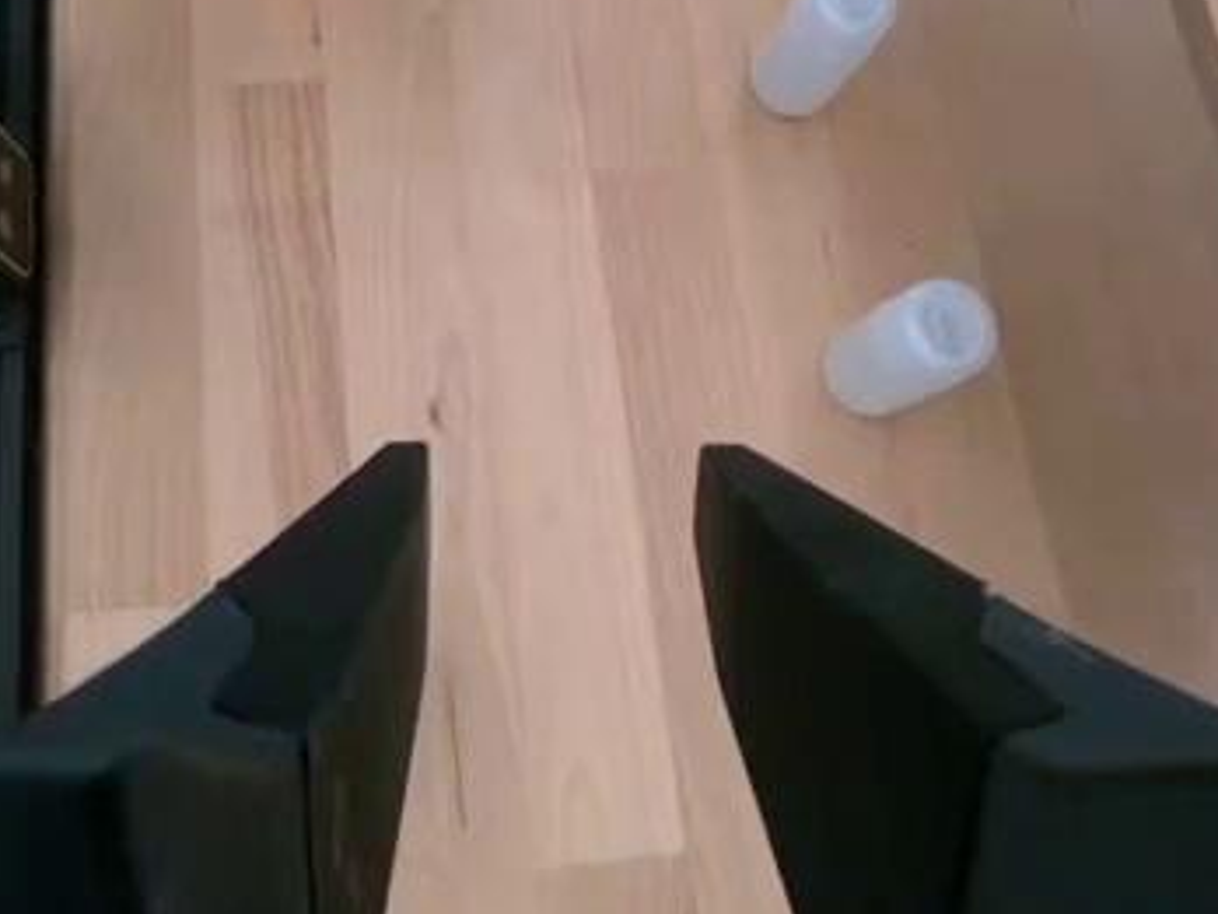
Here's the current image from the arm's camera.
Which 3D move takes the white cap at x=915, y=348 to the small bottle at x=838, y=19, stated as camera left/right, up/down and forward/back distances? Measure in mm. Positive means right and up and forward.
Answer:
(-14, 107, 30)
The white cap at x=915, y=348 wider than 20 millimetres?
Answer:
yes
